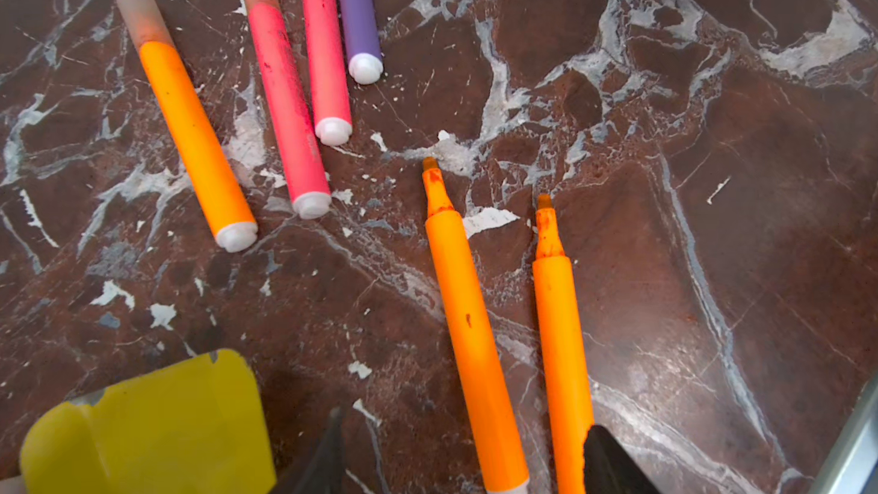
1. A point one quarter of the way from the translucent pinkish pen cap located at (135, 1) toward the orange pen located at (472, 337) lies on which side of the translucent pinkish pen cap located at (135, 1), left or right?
right
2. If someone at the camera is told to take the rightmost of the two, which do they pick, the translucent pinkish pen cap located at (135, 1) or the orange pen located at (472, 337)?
the orange pen
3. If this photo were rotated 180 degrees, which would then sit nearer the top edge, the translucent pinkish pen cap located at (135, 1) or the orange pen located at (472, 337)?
the orange pen
